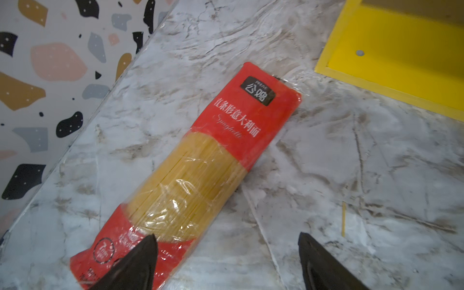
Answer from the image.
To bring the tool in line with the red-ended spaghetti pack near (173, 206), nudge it left.
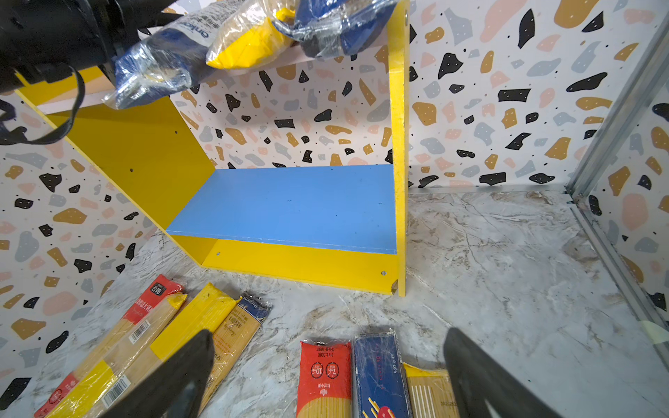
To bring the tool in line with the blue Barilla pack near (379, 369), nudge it right.
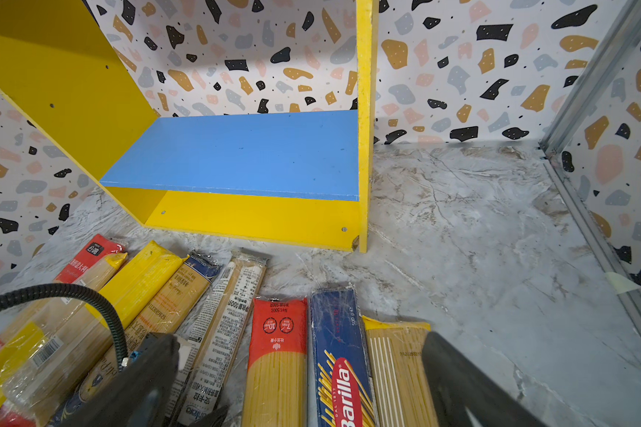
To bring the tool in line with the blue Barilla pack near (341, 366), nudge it right.
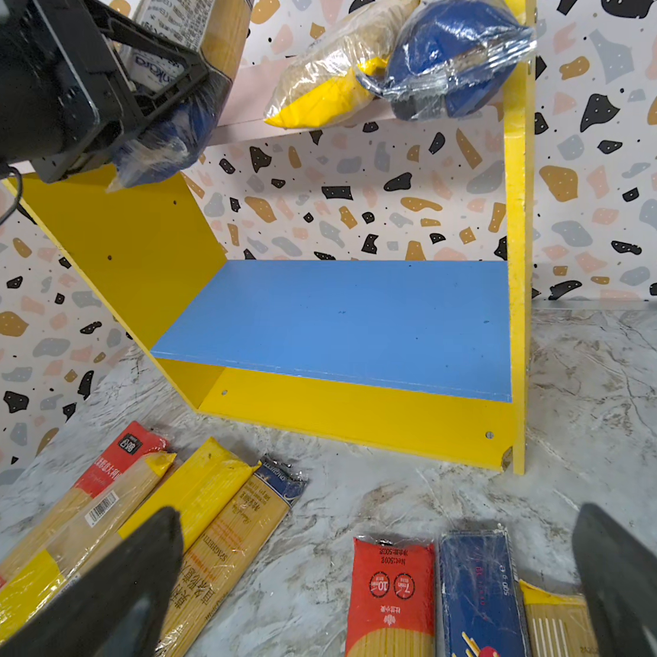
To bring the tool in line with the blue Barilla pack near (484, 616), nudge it right.
